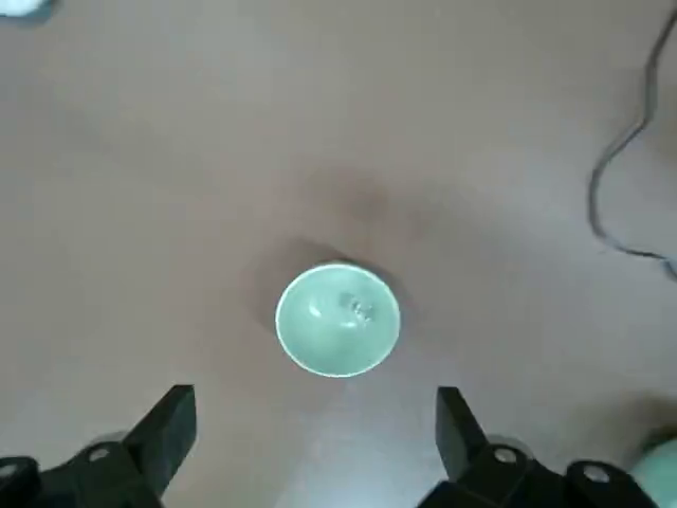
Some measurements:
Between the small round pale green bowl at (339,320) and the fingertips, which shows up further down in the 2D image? the fingertips
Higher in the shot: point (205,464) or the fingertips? the fingertips
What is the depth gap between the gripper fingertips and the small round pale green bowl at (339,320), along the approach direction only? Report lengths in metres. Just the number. 0.285
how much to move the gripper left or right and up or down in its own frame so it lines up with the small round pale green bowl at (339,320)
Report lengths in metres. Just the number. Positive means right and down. 0.002, 0.051
